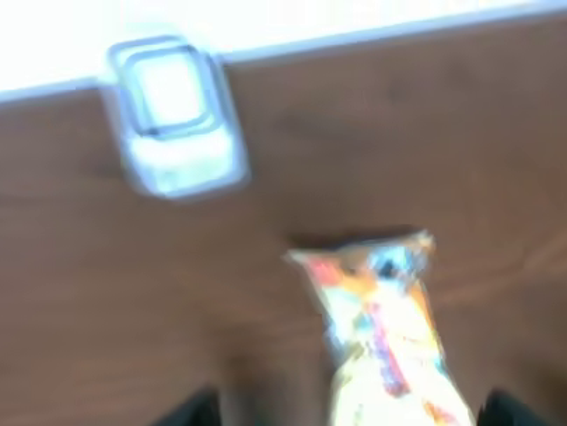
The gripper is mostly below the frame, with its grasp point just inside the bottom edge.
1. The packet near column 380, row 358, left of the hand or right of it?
right
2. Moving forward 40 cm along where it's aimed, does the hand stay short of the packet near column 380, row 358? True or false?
false
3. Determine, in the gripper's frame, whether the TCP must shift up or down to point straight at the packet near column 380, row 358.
down
